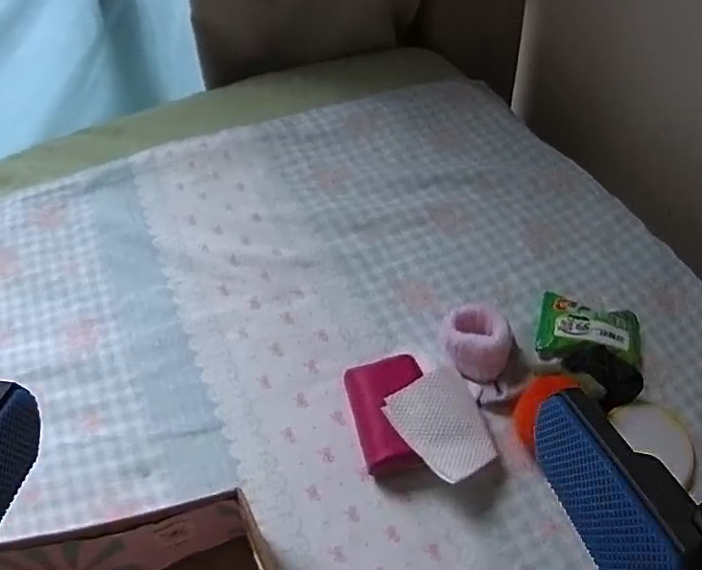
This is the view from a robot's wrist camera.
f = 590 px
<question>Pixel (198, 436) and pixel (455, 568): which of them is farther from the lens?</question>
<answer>pixel (198, 436)</answer>
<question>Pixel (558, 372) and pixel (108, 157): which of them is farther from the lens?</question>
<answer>pixel (108, 157)</answer>
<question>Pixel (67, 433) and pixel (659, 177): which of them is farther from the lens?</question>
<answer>pixel (659, 177)</answer>
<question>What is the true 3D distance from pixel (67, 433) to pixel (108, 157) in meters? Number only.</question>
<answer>0.421</answer>
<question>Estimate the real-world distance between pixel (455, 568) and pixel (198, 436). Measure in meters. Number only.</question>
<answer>0.259</answer>
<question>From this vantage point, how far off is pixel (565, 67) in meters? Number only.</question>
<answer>0.909</answer>
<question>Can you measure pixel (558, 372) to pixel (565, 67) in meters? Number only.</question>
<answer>0.617</answer>
